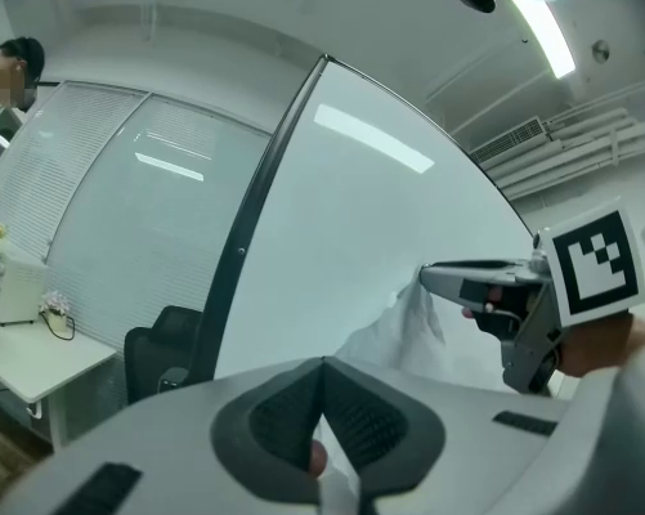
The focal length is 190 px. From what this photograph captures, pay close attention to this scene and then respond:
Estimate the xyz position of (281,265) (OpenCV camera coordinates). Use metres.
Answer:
(-0.035, 0.007, 0.161)

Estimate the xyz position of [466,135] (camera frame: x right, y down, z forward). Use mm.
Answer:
(1542, -1311, 1618)

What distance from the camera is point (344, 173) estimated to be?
0.709 feet

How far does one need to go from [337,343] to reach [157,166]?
4.414ft

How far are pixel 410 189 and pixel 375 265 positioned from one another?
0.454 ft

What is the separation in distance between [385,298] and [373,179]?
146 millimetres

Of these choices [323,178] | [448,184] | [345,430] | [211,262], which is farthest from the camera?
[211,262]

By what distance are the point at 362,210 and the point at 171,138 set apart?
1399mm

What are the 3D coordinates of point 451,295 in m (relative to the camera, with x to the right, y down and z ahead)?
(0.120, 0.035, 0.160)

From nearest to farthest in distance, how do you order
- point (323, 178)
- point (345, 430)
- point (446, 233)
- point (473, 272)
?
point (345, 430) < point (473, 272) < point (323, 178) < point (446, 233)

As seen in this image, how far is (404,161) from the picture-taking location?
27.0cm

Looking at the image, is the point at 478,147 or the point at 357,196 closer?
the point at 357,196

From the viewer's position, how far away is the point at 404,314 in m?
0.18

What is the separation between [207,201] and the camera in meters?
0.98

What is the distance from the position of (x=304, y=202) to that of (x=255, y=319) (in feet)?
0.38

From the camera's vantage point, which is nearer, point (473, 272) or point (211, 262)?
point (473, 272)

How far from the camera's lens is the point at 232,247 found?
0.480 feet

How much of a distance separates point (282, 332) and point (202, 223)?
41.05 inches

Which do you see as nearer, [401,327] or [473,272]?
[473,272]

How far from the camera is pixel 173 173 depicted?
35.71 inches

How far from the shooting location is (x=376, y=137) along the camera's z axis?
10.26 inches

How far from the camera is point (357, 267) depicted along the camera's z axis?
188mm

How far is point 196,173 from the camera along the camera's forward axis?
3.182ft
